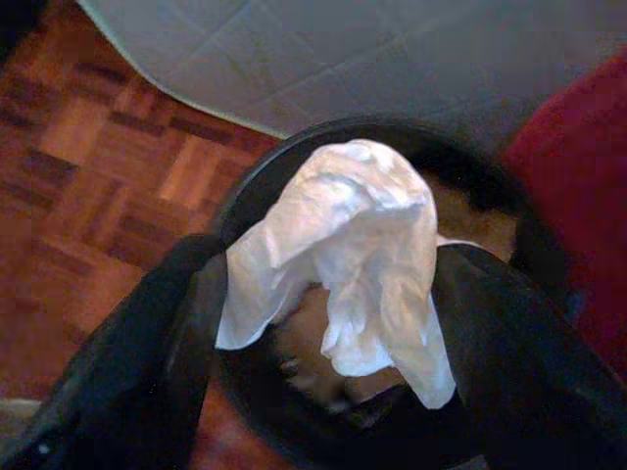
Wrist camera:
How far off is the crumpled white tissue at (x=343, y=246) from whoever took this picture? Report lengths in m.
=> Somewhere near 0.098 metres.
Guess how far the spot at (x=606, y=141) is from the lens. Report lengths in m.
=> 0.207 metres from the camera.
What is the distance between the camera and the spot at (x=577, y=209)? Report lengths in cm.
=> The depth is 25.6 centimetres.
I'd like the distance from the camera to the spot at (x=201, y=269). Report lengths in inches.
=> Estimated at 3.0 inches.
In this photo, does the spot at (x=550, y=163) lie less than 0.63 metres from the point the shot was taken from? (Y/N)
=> Y.
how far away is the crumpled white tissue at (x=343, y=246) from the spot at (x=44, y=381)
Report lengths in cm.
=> Close to 70.2 centimetres.
